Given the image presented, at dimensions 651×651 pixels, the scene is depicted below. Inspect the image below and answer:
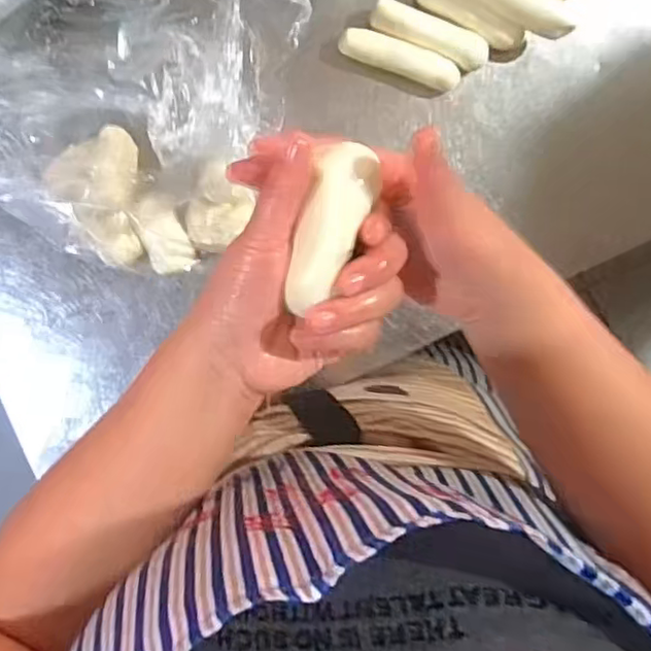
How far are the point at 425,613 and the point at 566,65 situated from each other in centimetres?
48.1

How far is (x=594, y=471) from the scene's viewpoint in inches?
14.27

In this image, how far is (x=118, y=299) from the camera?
54.4cm

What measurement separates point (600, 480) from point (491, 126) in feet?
1.10

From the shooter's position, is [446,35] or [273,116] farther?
[446,35]

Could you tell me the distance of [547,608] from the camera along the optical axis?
23.6 cm

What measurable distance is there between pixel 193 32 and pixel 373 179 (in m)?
0.19

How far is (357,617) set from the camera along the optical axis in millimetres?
239

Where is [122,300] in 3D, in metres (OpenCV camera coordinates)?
(-0.183, -0.025, 0.545)

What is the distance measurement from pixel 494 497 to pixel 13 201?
0.40 m

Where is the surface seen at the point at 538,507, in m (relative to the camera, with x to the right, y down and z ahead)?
(0.099, 0.082, 0.368)

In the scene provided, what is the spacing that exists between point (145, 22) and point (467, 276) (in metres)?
0.31

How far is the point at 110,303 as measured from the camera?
1.783 ft

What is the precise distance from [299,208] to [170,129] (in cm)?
23.4

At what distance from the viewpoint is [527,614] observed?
0.767 feet

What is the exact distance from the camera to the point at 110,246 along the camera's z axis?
1.664ft

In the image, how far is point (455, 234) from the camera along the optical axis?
12.74 inches

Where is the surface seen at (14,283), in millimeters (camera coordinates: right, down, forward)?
(-287, -39, 541)

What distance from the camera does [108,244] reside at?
50.6cm
